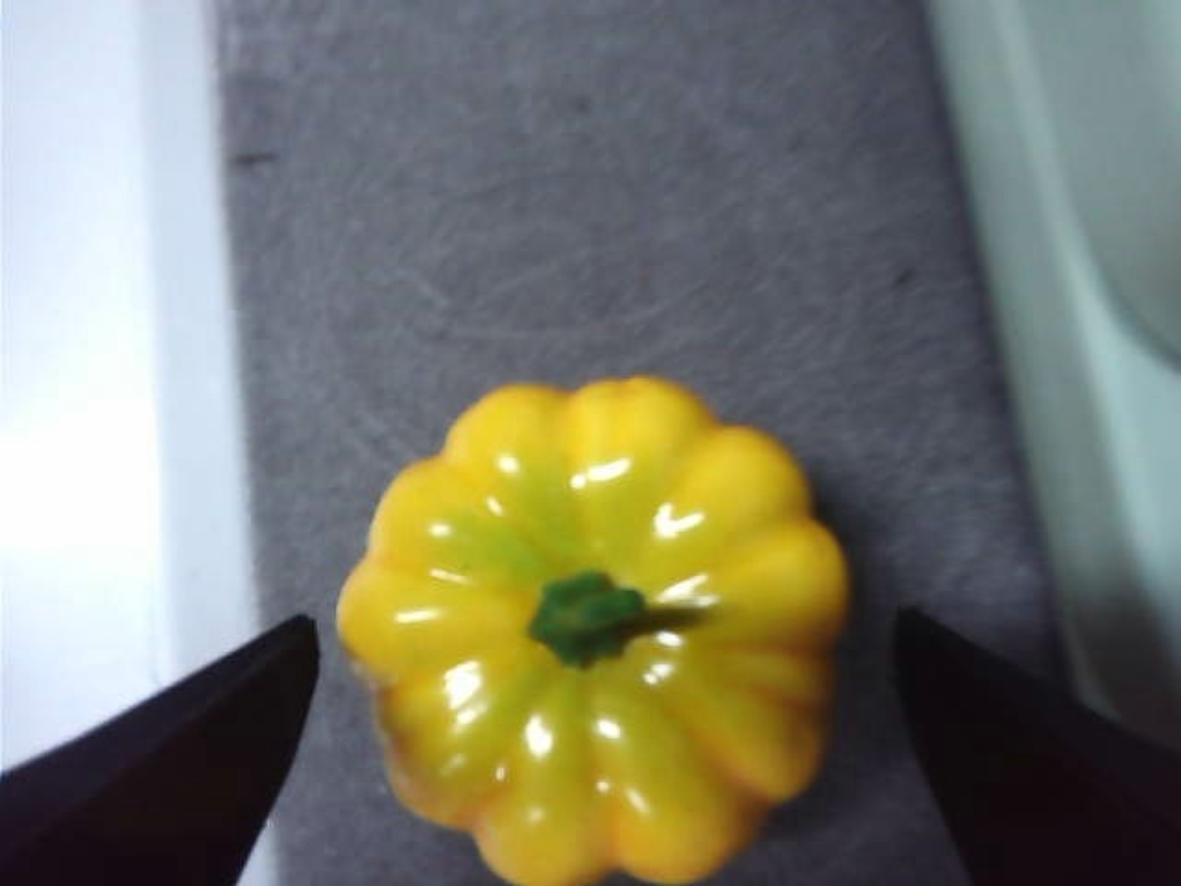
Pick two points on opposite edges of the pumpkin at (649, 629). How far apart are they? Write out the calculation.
Real size ~ 7.2 cm
Opposite edges: (342, 638), (840, 624)
Size in pixels = sqrt((840 - 342)**2 + (638 - 624)**2) = 498 px
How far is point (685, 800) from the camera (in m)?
0.11
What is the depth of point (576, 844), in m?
0.11
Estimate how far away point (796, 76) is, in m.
0.18
